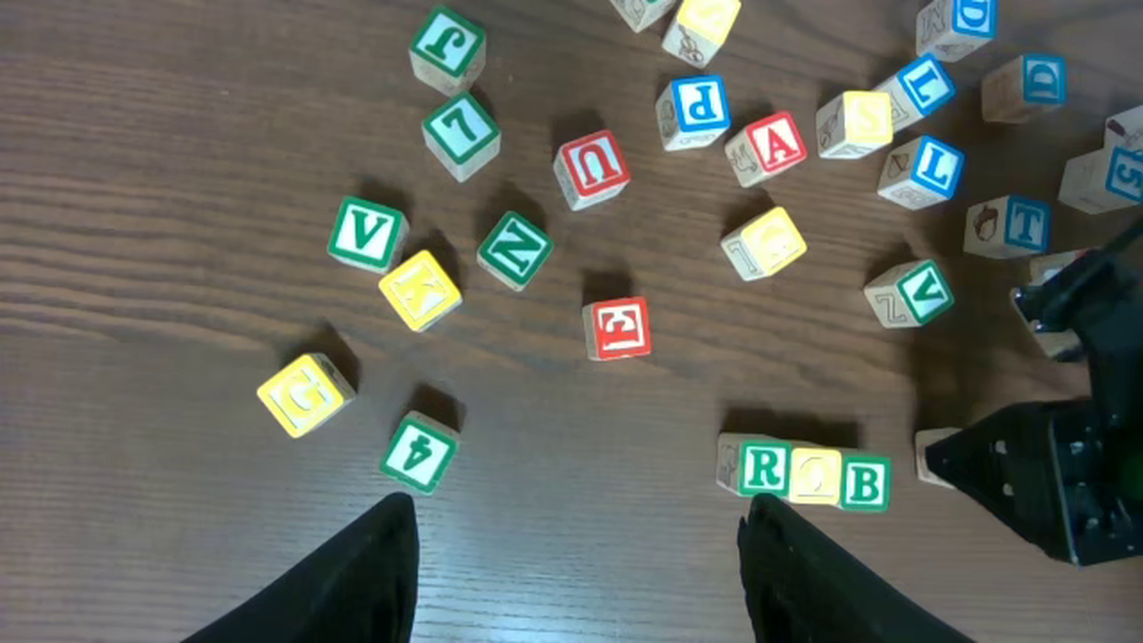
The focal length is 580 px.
<question>Wider than 1 centimetre? I mean the red-lettered cube at (617, 324). Return a boolean.</question>
<answer>True</answer>
<question>What does the yellow block at (418, 288) measure across? No need to be exact. Write numbers in words.</question>
<answer>Three centimetres</answer>
